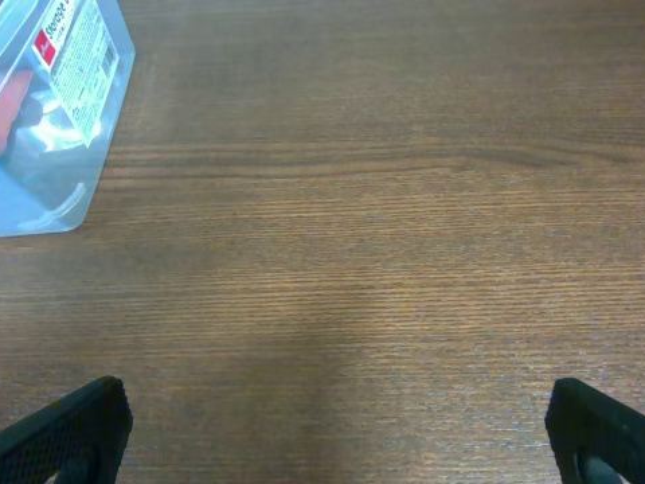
What's the camera's distance to the surface at [132, 57]? Measure in centimetres.
approximately 32.2 cm

distance camera the surface at [465, 289]
Measure in centimetres.
approximately 21.1 cm

Depth estimate for the surface at [277, 401], please. Measure in centimetres.
approximately 18.9 cm

The surface at [129, 163] or the surface at [413, 20]: which one is nearer the camera?
the surface at [129, 163]

